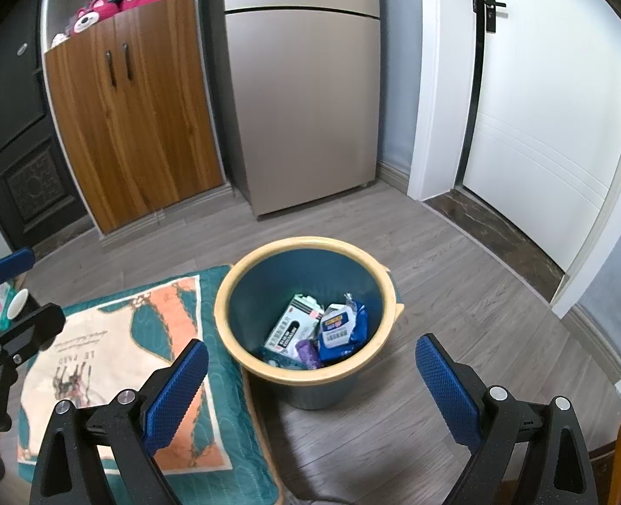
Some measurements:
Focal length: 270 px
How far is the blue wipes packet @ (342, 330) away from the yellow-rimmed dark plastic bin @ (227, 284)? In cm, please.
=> 21.0
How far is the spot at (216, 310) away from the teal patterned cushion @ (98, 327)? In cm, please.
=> 27.1
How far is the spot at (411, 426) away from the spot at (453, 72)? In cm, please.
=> 113.0
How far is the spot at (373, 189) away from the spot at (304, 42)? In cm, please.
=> 68.5
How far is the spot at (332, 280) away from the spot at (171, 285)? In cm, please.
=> 29.5
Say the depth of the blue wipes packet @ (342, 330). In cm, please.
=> 44.6
